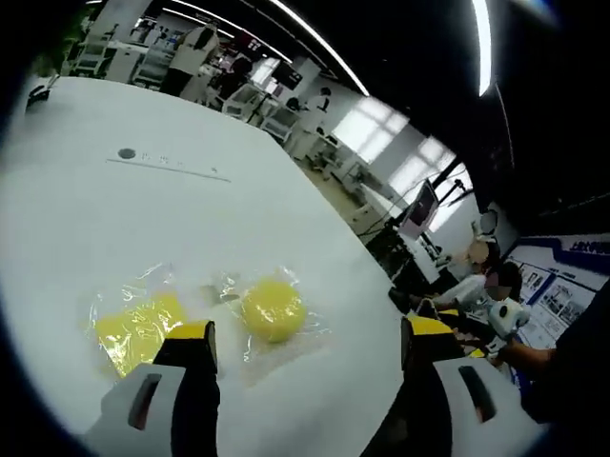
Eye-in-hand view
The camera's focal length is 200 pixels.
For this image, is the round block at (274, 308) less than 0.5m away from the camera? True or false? true
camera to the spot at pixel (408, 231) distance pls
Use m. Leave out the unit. 0.77
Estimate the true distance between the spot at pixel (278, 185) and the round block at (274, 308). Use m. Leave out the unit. 0.43
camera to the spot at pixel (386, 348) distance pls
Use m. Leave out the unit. 0.34
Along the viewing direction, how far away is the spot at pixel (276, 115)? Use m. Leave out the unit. 2.62
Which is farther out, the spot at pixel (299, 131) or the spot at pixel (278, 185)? spot at pixel (299, 131)
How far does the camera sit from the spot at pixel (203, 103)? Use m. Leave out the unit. 2.03
